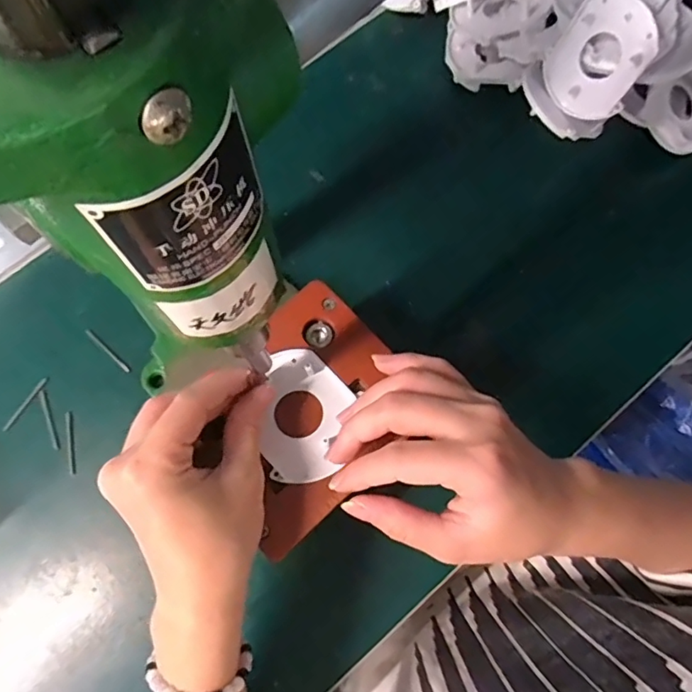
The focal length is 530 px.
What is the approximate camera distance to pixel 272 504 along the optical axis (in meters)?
0.263

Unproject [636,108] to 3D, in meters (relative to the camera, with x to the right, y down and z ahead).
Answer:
(0.208, -0.167, 0.392)

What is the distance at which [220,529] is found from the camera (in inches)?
8.53

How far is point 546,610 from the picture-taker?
32.9 cm

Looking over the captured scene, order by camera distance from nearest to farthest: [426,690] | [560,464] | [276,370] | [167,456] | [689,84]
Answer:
1. [167,456]
2. [560,464]
3. [276,370]
4. [426,690]
5. [689,84]

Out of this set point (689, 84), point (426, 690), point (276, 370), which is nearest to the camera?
point (276, 370)

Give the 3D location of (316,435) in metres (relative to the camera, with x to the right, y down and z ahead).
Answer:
(-0.015, 0.049, 0.278)

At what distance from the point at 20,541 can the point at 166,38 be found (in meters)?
0.347

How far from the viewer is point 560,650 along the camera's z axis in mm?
282

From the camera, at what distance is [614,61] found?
1.178 feet

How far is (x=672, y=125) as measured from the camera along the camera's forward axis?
38.1 centimetres

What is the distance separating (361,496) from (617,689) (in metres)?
0.146

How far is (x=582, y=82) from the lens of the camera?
37.3 cm

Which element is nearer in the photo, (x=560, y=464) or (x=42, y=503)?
(x=560, y=464)

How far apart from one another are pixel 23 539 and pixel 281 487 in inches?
7.26

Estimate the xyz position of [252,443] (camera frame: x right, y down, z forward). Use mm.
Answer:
(-44, 47, 246)

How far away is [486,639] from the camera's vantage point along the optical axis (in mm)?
336

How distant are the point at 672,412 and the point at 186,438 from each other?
49.6 centimetres

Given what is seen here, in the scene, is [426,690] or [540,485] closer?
[540,485]

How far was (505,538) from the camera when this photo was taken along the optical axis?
22.0 cm

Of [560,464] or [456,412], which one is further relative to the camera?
[560,464]

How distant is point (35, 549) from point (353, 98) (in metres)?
0.388
